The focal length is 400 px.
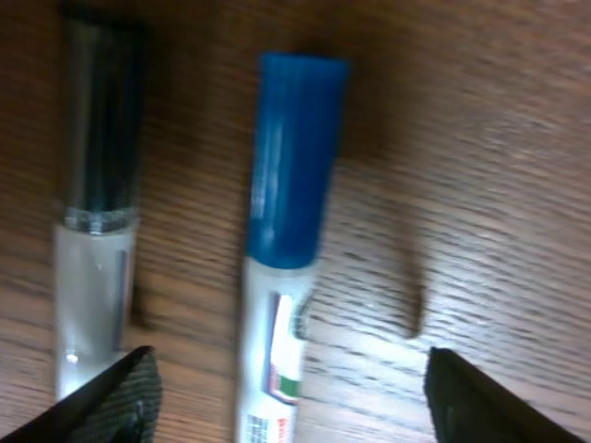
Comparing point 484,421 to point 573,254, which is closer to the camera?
point 484,421

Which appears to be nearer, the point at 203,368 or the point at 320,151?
the point at 320,151

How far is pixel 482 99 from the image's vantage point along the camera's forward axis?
0.261ft

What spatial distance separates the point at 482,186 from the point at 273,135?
0.048 m

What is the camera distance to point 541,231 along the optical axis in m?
0.092

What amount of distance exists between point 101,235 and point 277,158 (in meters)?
0.038

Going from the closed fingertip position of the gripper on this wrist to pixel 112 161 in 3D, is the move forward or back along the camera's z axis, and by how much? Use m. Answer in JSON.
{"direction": "back", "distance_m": 0.022}

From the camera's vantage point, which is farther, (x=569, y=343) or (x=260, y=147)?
(x=569, y=343)

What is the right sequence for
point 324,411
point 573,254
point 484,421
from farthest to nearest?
point 324,411, point 573,254, point 484,421

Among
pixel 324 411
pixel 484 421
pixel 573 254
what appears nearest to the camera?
pixel 484 421

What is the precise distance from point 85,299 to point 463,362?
81 millimetres

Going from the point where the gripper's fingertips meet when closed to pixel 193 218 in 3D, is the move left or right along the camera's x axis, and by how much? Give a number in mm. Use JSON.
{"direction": "left", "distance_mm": 23}

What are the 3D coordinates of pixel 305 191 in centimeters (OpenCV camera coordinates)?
(0.2, -0.6, 7.4)

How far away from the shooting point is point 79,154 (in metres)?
0.072

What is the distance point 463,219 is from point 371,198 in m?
0.022

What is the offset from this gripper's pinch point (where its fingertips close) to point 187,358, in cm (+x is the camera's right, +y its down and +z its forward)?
(-3.0, 0.3, 1.5)

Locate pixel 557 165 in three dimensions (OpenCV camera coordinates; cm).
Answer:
(5.6, -1.2, 8.5)

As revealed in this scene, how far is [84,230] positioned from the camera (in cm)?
7.7

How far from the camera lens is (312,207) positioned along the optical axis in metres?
0.076

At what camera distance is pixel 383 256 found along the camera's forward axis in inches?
3.74

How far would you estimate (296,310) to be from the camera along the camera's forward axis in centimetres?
8.4

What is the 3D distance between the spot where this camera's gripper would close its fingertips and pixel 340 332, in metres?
0.017

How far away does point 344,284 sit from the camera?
0.099 metres

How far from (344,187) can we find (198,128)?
0.033 metres

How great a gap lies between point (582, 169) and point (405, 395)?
74 mm

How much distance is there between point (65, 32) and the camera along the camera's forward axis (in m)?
0.069

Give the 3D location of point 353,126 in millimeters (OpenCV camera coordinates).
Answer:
(12, -20, 82)
